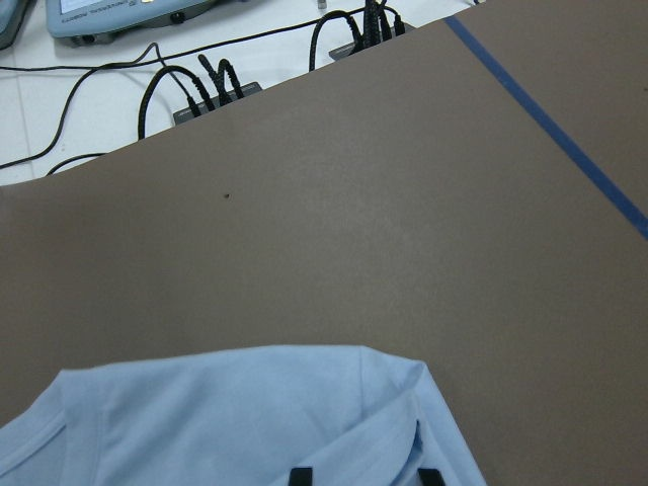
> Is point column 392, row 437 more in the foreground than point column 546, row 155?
Yes
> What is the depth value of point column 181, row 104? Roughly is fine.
Roughly 48 cm from the viewpoint.
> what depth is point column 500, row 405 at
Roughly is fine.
Depth: 23 cm.
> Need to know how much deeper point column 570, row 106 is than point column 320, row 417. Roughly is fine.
Point column 570, row 106 is farther by 8 cm.
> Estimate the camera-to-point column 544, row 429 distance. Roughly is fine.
23 cm, roughly.
